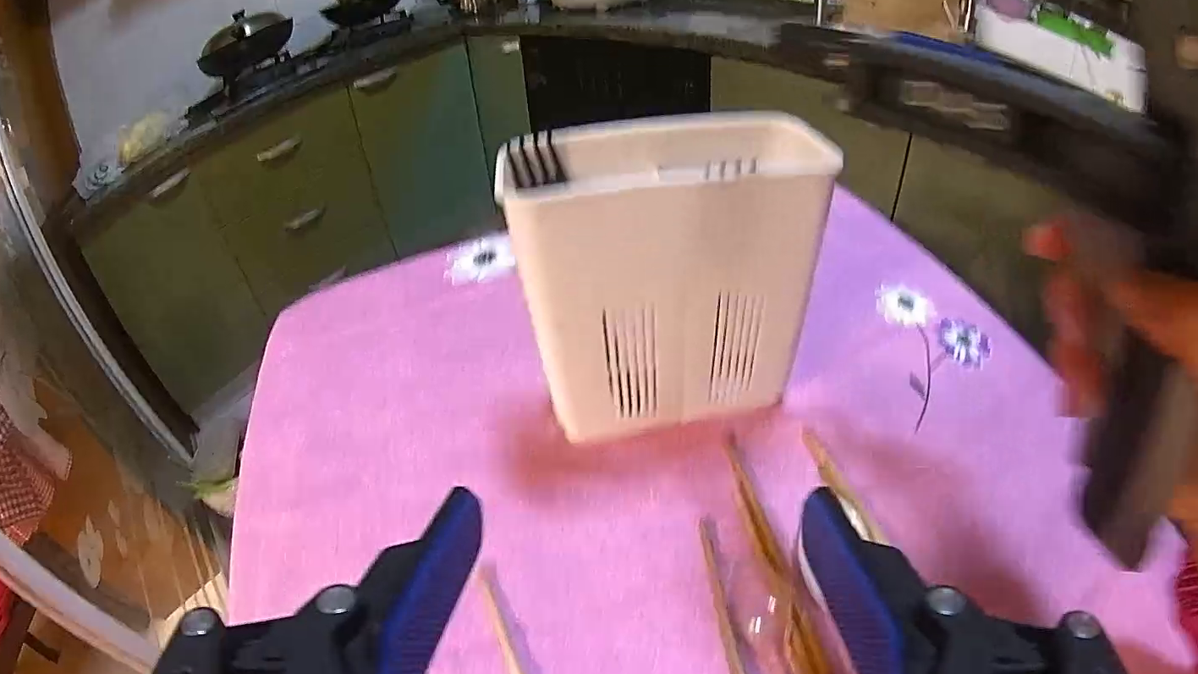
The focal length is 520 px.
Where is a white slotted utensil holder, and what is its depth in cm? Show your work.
Pixel: (667, 267)
Edge pixels: (525, 296), (822, 235)
Apparent size = √((822 − 525)² + (296 − 235)²) = 303 px
Real size ≈ 13.3 cm
Distance from the camera = focal length × real size / apparent size = 520 × 13.3 / 303 = 22.8 cm
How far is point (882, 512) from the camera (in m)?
0.254
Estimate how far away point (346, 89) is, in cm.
111.0
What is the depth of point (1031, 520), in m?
0.237
